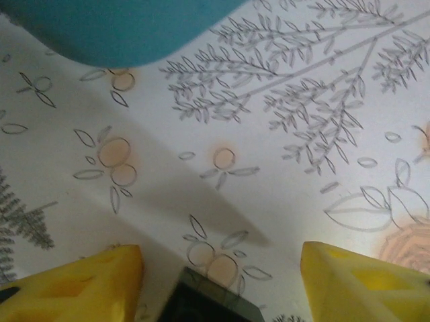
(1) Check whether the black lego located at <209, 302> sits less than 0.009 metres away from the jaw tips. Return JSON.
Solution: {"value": false}
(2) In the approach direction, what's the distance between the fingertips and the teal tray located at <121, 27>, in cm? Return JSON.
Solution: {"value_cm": 1.3}
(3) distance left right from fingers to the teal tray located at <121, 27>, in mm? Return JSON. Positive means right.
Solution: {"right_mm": -29}
